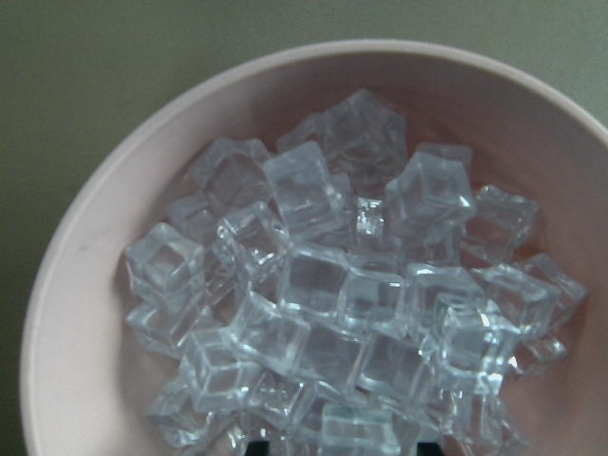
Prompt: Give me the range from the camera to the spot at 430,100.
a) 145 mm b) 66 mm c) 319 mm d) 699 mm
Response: a) 145 mm

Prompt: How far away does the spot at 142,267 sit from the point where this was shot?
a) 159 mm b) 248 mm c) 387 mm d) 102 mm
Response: a) 159 mm

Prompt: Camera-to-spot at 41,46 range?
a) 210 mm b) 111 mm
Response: a) 210 mm

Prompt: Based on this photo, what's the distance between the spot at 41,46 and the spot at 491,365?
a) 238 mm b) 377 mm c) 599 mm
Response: a) 238 mm

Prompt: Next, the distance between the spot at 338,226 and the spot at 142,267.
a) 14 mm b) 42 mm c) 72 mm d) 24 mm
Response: c) 72 mm

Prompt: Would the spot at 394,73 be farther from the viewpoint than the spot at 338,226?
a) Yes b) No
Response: b) No

